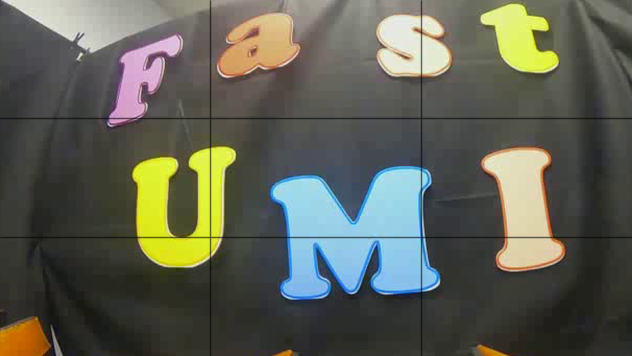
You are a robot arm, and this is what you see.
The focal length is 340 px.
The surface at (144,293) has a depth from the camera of 77 cm.
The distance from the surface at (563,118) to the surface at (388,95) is 43 cm.
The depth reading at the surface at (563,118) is 62 cm.
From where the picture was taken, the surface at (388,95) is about 73 cm away.
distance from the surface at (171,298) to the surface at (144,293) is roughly 10 cm
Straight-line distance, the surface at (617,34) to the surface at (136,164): 139 cm.
